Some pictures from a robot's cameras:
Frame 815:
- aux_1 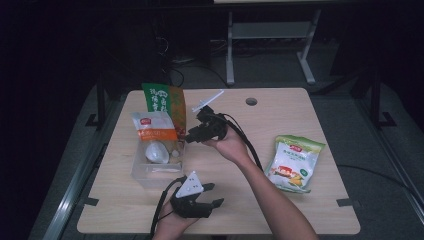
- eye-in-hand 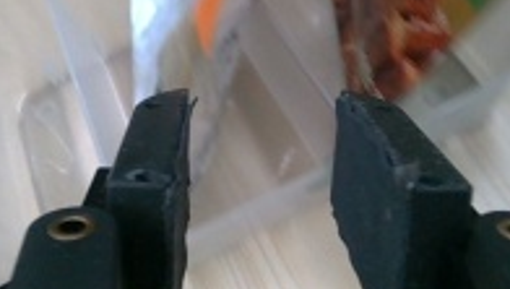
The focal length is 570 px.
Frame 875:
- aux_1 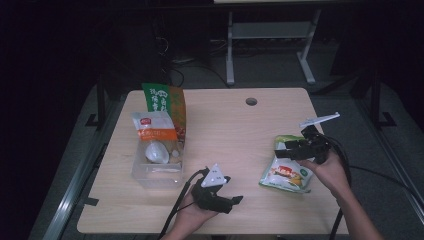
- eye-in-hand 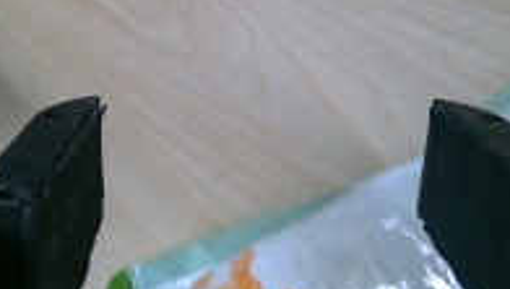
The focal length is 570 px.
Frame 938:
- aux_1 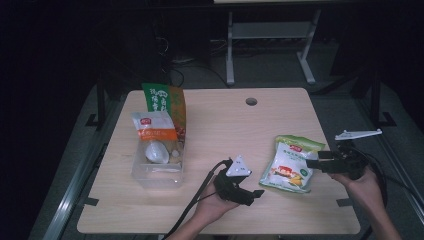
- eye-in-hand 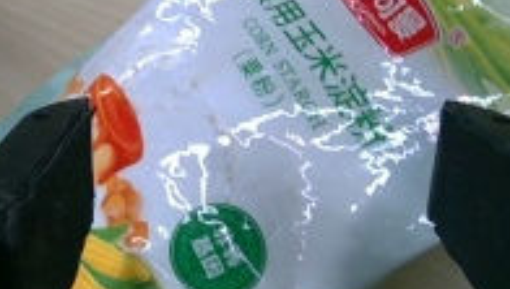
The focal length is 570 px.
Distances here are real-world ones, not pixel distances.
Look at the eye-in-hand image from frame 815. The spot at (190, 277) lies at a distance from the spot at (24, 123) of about 12 centimetres.
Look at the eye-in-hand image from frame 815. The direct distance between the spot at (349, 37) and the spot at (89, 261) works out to 21 centimetres.
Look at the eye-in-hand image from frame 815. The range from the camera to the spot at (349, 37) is 26 centimetres.
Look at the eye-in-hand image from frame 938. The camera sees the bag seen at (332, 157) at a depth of 16 centimetres.
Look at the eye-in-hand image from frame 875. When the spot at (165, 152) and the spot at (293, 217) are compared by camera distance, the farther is the spot at (165, 152).
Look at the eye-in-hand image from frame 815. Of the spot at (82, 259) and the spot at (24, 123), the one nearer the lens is the spot at (82, 259).
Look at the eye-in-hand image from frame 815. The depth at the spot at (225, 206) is 26 centimetres.
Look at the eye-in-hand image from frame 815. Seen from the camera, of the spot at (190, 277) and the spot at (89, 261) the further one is the spot at (190, 277).
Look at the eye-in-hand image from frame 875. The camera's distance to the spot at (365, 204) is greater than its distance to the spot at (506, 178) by 8 centimetres.
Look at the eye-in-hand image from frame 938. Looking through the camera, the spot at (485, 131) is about 9 centimetres away.
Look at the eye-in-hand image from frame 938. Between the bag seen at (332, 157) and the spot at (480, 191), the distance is 7 centimetres.
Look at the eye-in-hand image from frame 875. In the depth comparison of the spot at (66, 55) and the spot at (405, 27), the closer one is the spot at (405, 27).
